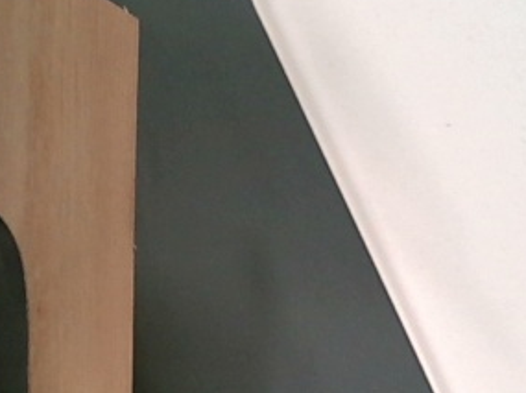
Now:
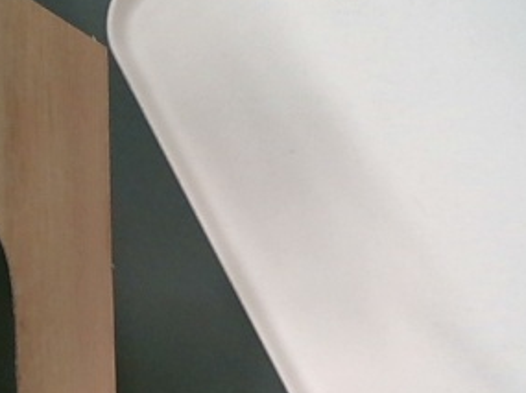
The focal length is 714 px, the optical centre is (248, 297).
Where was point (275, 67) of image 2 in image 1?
[438, 29]
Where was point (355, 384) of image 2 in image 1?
[501, 378]
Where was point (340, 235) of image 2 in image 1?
[498, 217]
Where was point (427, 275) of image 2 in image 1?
out of view
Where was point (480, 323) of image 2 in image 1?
out of view
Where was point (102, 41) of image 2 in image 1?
out of view
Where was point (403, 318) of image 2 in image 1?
out of view
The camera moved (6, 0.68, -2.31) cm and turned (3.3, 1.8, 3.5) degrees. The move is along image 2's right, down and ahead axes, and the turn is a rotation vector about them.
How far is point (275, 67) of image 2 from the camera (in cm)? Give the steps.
In image 1: (438, 29)
Lens distortion: small
Without the rotation = (438, 29) rotated by (-3.3, -1.8, -3.5) degrees = (396, 67)
Shift in x = 396 − 275 = 121 px
Pixels from centre = 396 − 248 = 148 px
Depth = (focal length × move right − pixels from centre × move ahead) / shift = (714 × 6 − 148 × (-2.31)) / 121 = (4284 − (-341.88)) / 121 = 4625.88 / 121 = 38.2 cm
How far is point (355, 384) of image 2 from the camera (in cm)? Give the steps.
In image 1: (501, 378)
Lens distortion: small
Without the rotation = (501, 378) rotated by (-3.3, -1.8, -3.5) degrees = (484, 404)
Shift in x = 484 − 355 = 129 px
Pixels from centre = 484 − 248 = 236 px
Depth = (focal length × move right − pixels from centre × move ahead) / shift = (714 × 6 − 236 × (-2.31)) / 129 = (4284 − (-545.16)) / 129 = 4829.16 / 129 = 37.4 cm
